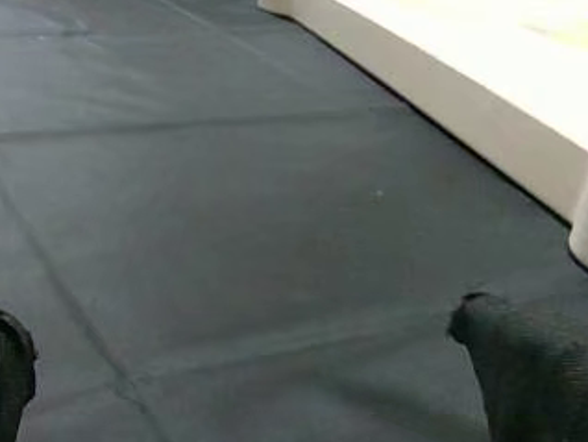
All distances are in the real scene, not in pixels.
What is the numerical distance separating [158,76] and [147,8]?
0.636 ft

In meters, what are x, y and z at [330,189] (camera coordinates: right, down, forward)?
(0.017, -0.015, 0.368)

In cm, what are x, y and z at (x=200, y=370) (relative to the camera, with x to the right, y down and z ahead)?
(-2.8, 4.6, 22.6)

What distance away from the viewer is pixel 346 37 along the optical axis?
605 millimetres

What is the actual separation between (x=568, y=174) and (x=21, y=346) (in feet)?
1.08

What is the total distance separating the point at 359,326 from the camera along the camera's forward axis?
0.26m

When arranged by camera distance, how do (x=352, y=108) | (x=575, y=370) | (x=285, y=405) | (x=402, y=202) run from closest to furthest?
(x=575, y=370) < (x=285, y=405) < (x=402, y=202) < (x=352, y=108)

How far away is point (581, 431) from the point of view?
7.8 cm

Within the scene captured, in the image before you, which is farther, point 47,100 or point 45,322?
point 47,100

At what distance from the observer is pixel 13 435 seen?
8.8 cm

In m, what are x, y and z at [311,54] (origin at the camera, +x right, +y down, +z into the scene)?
(0.012, -0.128, 0.600)

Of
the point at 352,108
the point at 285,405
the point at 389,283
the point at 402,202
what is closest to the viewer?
the point at 285,405

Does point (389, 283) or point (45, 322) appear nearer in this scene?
point (45, 322)

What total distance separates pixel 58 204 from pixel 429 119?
0.27 metres

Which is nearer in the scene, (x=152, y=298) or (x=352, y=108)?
(x=152, y=298)

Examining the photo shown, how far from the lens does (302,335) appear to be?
253 millimetres

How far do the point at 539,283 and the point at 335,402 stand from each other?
12.6 centimetres

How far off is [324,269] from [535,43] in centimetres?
42.5

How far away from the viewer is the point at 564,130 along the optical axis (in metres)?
0.39

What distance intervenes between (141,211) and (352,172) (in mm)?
122

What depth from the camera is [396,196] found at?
0.37 meters

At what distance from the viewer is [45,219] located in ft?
0.97

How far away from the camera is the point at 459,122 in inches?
18.15
